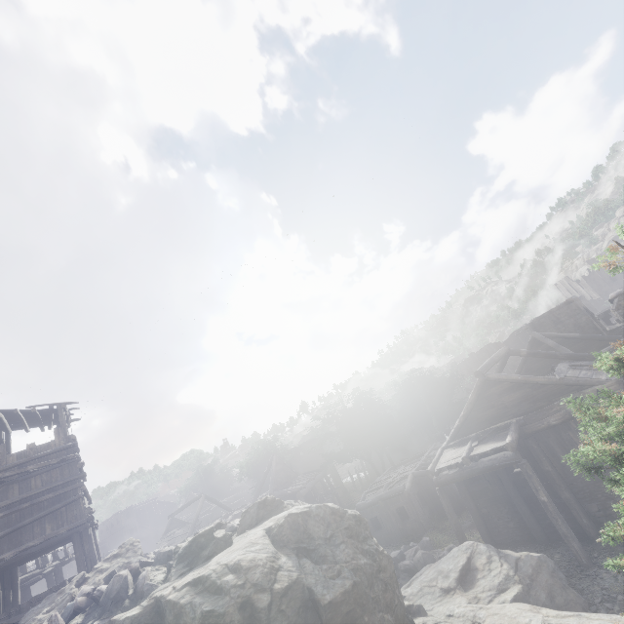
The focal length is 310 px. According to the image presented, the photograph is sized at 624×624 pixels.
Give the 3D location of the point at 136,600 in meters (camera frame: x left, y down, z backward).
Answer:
(4.19, 6.86, -7.43)

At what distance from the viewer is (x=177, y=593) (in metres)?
6.39

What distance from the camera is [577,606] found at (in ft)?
33.5

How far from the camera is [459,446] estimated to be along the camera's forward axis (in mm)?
17250

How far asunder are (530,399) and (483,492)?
5769 millimetres

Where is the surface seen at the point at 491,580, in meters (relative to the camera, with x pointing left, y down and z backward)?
(-6.50, 9.70, -11.27)

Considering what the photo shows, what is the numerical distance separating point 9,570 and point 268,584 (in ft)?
52.4

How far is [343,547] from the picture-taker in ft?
26.0

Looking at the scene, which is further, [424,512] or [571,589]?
[424,512]

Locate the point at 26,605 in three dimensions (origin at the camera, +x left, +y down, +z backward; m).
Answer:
(10.48, 10.80, -11.46)

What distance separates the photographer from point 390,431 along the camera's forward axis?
40.8m

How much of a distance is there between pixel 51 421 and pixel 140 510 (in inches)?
2383

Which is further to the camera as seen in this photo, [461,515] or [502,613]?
[461,515]

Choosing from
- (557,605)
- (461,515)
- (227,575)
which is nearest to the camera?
(227,575)

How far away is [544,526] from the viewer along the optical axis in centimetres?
1455

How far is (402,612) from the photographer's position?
8172mm

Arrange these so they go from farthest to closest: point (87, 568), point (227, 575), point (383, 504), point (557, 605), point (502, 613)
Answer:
1. point (383, 504)
2. point (87, 568)
3. point (557, 605)
4. point (502, 613)
5. point (227, 575)

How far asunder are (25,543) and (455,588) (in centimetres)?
1660

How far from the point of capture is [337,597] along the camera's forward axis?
6551 millimetres

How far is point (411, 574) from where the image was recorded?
15.3m

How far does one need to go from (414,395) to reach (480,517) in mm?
21365

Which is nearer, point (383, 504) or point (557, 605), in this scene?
point (557, 605)

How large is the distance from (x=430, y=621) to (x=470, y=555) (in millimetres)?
4149
